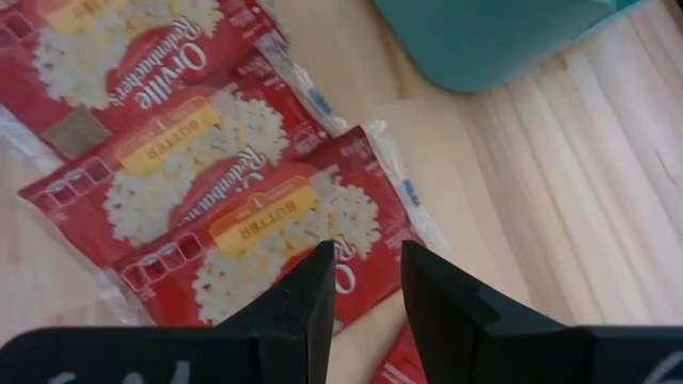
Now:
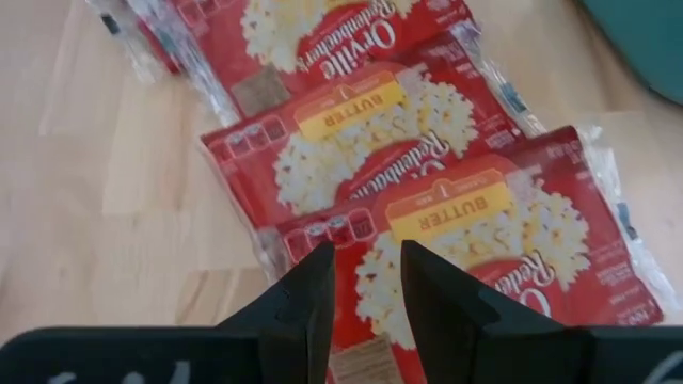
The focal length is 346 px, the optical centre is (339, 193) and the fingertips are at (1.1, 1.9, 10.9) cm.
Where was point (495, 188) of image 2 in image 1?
[301, 191]
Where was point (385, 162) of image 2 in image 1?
[211, 182]
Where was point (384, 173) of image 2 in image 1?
[211, 192]
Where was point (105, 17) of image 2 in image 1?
out of view
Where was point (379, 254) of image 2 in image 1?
[210, 268]
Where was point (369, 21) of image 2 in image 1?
[177, 45]
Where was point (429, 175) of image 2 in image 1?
[250, 187]
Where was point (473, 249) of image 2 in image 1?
[289, 245]
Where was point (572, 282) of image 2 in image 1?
[369, 251]
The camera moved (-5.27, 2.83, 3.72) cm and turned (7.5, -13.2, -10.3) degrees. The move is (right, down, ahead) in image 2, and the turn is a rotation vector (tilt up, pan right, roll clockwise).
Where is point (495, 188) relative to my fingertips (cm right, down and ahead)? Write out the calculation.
Match in image 1: (301, 191)
Lens distortion: small
Corrected for the turn = (301, 191) rotated by (-7.5, 13.2, 10.3) degrees = (378, 237)
Parallax in x = 378 − 495 = -117 px
Pixels from centre = 378 − 339 = 39 px
Depth = (focal length × move right − pixels from centre × move ahead) ÷ parallax = (346 × (-5.27) − 39 × 3.72) ÷ (-117) = (-1823.42 − 145.08) ÷ (-117) = -1968.5 ÷ (-117) = 16.8 cm
Right of the camera = (x − centre x) × depth ÷ focal length = (495 − 339) × 16.8 ÷ 346 = 7.6 cm
Down from the camera = (y − centre y) × depth ÷ focal length = (188 − 193) × 16.8 ÷ 346 = -0.2 cm
From the fingertips = (right, down, depth) − fingertips = (7.6, -0.2, 16.8) − (1.1, 1.9, 10.9) = (6.5, -2.1, 5.9) cm
Between the fingers? no
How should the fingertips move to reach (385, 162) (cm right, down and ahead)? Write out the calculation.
Match in image 1: (211, 182)
Lens distortion: small
Corrected for the turn = (211, 182) rotated by (-7.5, 13.2, 10.3) degrees = (295, 212)
Parallax in x = 295 − 385 = -90 px
Pixels from centre = 295 − 339 = -44 px
Depth = (focal length × move right − pixels from centre × move ahead) ÷ parallax = (346 × (-5.27) − (-44) × 3.72) ÷ (-90) = (-1823.42 − (-163.68)) ÷ (-90) = -1659.74 ÷ (-90) = 18.4 cm
Right of the camera = (x − centre x) × depth ÷ focal length = (385 − 339) × 18.4 ÷ 346 = 2.4 cm
Down from the camera = (y − centre y) × depth ÷ focal length = (162 − 193) × 18.4 ÷ 346 = -1.6 cm
From the fingertips = (right, down, depth) − fingertips = (2.4, -1.6, 18.4) − (1.1, 1.9, 10.9) = (1.3, -3.5, 7.5) cm
Between the fingers? no
